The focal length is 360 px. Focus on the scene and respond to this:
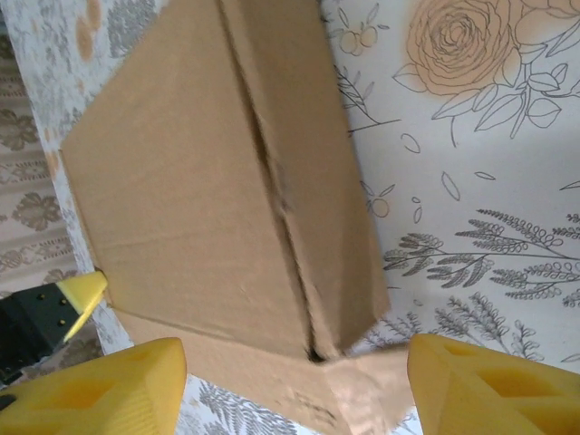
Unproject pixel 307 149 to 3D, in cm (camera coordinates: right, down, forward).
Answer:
(0.6, -2.7, 13.9)

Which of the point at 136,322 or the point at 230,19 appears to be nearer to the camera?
the point at 230,19

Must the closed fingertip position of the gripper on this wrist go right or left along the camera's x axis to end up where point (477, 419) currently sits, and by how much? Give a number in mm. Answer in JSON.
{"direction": "right", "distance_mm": 31}

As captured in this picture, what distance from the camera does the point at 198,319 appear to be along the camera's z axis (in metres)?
0.207

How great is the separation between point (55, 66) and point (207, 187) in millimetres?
402

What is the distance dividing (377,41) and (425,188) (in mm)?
67

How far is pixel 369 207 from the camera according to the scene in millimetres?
174

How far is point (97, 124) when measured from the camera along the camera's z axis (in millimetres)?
235

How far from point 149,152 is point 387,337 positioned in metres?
0.160

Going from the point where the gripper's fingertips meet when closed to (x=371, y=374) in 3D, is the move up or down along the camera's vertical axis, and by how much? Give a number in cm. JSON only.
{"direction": "down", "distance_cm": 2.9}

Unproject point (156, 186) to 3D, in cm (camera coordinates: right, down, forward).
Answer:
(-7.5, -1.7, 19.4)

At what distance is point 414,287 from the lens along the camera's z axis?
0.168 metres

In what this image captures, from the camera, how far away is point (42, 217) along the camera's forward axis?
0.619 m

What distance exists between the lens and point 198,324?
8.33 inches

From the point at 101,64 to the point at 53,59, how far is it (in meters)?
0.138

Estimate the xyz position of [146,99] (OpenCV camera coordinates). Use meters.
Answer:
(-0.072, -0.058, 0.174)

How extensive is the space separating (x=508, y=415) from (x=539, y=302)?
0.097 metres

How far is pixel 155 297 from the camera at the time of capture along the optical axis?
252 mm

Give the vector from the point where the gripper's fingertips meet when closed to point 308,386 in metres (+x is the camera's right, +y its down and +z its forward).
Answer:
(0.005, 0.034, 0.051)

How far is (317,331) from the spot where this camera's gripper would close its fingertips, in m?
0.041

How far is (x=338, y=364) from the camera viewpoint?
0.135 meters

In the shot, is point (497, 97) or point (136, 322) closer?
point (497, 97)

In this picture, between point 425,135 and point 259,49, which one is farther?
point 425,135

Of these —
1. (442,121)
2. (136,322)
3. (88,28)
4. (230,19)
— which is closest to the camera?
(230,19)

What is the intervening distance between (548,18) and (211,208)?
5.54 inches

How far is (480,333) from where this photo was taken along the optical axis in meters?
0.152

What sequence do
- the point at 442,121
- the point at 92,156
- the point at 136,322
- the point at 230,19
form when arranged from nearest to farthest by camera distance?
the point at 230,19, the point at 442,121, the point at 92,156, the point at 136,322
